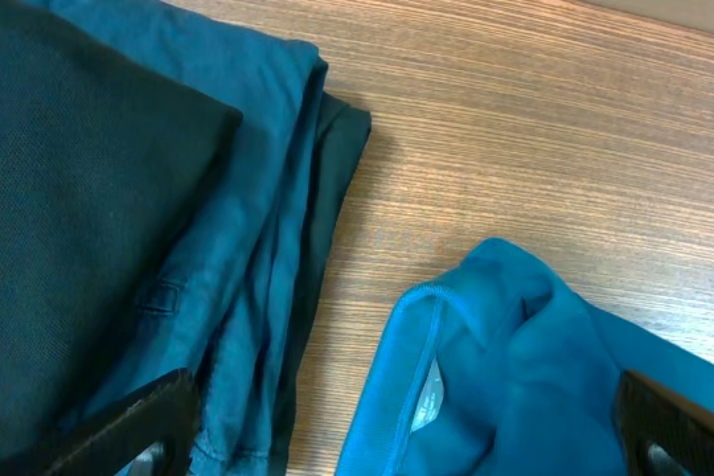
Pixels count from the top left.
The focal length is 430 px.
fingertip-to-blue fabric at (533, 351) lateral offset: 2.9 inches to the right
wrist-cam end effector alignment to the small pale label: 0.6 inches to the right; 5.5 inches down
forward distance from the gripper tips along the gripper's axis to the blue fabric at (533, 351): 5.0 inches
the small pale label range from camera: 10.7 inches
